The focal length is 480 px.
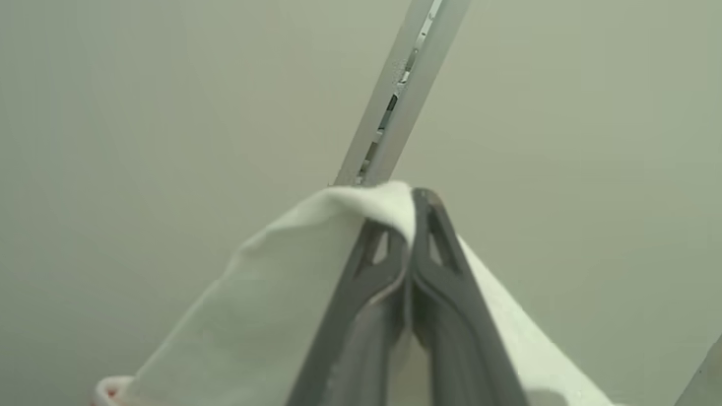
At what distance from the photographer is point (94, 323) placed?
70.2cm

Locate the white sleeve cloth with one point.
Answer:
(224, 350)

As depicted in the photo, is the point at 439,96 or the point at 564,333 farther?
the point at 564,333

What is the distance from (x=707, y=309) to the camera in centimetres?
101.8

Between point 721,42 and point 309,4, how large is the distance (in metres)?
0.693

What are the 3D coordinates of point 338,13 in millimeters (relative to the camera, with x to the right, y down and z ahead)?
(-29, -251, 622)

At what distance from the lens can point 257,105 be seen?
644mm

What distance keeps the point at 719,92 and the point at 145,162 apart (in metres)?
0.939

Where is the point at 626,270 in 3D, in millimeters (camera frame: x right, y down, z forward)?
(529, 135, 923)

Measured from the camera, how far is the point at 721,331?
40.81 inches

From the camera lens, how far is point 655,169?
834 millimetres

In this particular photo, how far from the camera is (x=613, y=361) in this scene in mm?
1018

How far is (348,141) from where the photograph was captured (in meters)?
0.698

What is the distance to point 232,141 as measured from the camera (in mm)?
655

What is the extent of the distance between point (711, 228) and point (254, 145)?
0.906m

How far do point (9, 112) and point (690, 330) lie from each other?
4.285 feet

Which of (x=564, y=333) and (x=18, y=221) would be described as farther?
(x=564, y=333)

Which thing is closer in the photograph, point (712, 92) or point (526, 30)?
point (526, 30)
